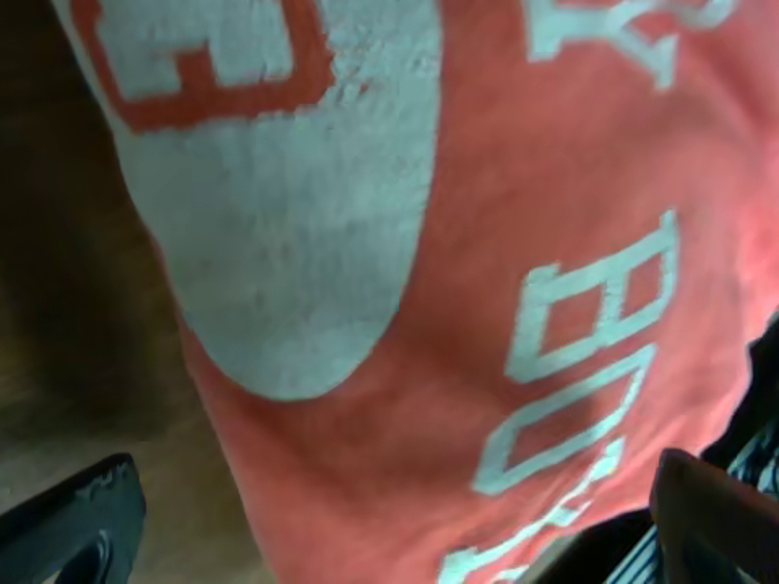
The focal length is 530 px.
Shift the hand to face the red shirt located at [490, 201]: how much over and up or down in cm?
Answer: right: 1.4 cm and up: 5.0 cm
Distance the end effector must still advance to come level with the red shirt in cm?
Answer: approx. 0.6 cm
